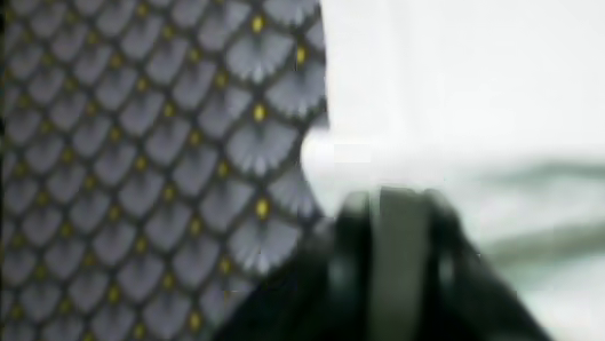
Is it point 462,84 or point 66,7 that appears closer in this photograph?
point 462,84

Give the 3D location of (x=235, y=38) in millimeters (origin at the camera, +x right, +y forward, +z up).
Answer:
(-26, 268, 52)

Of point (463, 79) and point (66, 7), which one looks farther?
point (66, 7)

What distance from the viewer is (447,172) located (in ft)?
0.632

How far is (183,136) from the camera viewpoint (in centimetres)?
27.7

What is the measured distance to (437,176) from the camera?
0.638 ft

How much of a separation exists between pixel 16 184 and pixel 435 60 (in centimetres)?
25.0

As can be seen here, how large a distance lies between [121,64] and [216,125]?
79 millimetres

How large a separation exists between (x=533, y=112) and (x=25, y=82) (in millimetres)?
287

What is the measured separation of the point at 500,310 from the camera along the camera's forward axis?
8.3cm

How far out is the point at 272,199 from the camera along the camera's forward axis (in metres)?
0.239

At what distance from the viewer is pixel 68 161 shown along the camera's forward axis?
329 mm

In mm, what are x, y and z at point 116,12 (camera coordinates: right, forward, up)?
(-88, 329, 74)

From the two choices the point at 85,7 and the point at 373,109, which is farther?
the point at 85,7

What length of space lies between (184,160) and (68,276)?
0.304 feet

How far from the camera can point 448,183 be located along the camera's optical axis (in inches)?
7.56

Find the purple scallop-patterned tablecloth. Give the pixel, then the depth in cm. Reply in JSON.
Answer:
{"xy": [152, 81], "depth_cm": 29.8}

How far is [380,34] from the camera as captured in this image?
0.720 ft
